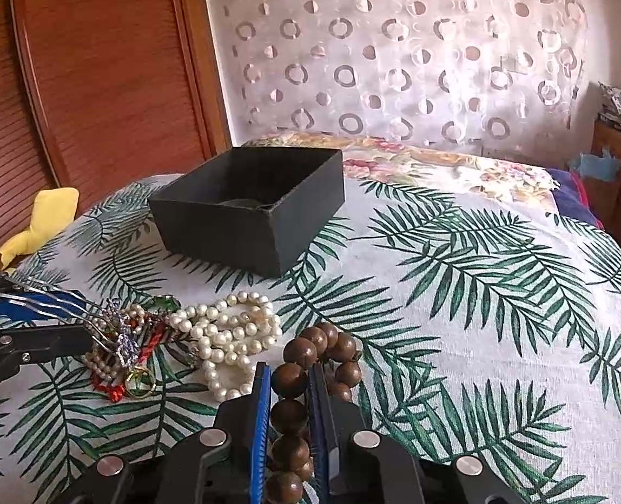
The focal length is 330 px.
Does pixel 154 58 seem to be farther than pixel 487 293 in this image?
Yes

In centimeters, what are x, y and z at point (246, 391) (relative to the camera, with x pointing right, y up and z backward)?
(-3.3, -7.2, -15.9)

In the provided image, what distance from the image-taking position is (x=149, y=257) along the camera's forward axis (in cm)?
28.8

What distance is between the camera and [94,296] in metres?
0.248

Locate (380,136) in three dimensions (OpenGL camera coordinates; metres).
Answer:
(0.452, 0.745, -2.025)

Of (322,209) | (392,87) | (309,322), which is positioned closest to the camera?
(309,322)

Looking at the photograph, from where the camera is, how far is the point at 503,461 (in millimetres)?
113

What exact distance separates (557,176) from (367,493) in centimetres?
146.6

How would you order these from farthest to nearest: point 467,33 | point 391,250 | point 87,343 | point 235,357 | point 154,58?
1. point 467,33
2. point 154,58
3. point 391,250
4. point 235,357
5. point 87,343

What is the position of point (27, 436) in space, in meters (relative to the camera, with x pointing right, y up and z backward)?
(-0.185, -0.114, -0.132)

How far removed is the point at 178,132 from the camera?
1.213m

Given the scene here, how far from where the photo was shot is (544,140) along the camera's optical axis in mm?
1581

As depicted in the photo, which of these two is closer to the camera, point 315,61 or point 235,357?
point 235,357

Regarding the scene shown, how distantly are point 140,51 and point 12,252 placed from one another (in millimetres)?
870

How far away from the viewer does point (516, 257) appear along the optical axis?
236mm

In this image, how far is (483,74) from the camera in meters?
1.551

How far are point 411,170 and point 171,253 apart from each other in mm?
1031

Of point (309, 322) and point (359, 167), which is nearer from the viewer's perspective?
point (309, 322)

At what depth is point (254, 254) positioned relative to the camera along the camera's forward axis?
235 millimetres

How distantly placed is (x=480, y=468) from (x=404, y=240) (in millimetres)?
219

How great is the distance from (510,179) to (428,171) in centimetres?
32.7

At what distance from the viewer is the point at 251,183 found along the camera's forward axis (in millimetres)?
348

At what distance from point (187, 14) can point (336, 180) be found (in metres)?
1.325
